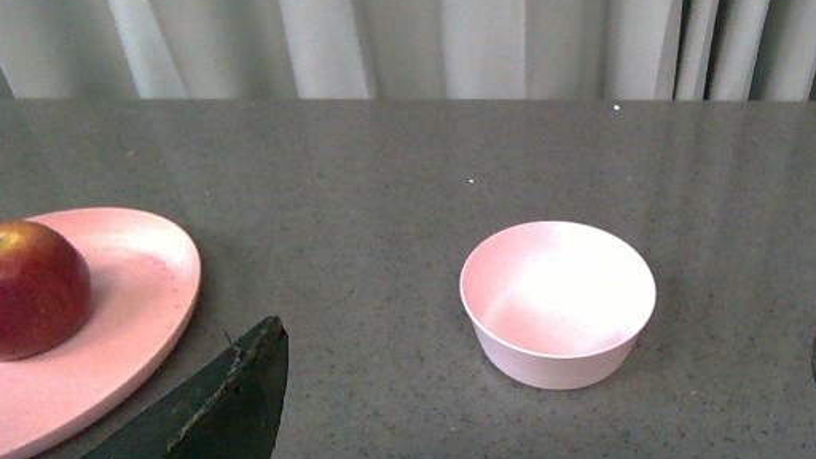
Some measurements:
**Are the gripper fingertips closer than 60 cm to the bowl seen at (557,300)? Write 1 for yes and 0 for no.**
1

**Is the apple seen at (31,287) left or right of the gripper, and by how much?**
29.1 cm to the left

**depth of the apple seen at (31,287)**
37.9 cm

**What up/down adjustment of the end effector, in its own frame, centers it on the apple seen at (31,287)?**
17.0 cm down

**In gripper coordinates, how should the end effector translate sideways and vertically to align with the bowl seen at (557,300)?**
3.3 cm to the right, 22.0 cm down

